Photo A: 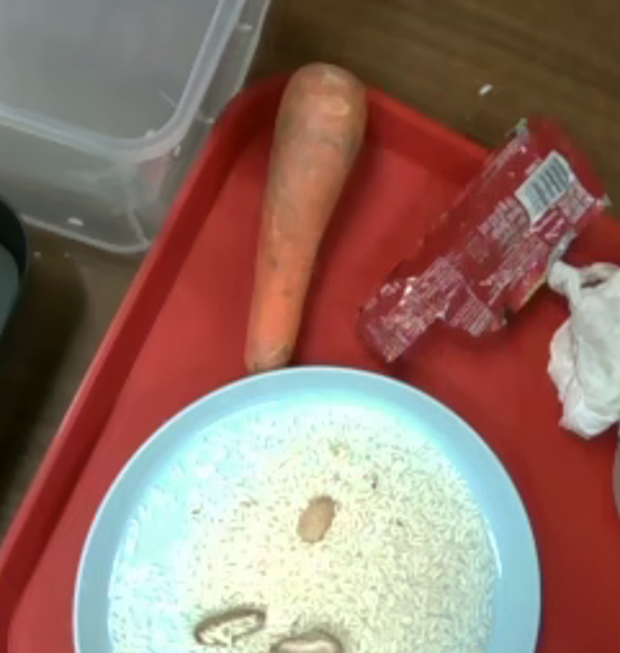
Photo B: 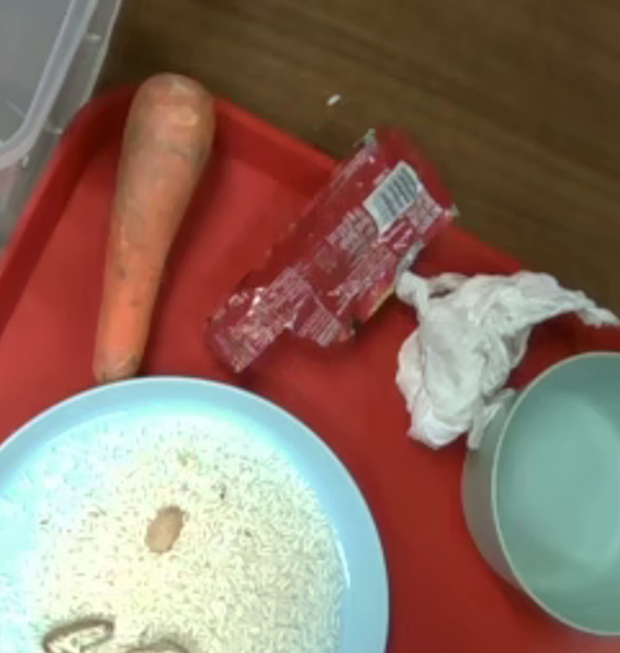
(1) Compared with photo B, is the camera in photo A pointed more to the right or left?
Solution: left
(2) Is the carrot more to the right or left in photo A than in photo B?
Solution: right
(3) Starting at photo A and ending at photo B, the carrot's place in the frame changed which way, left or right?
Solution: left
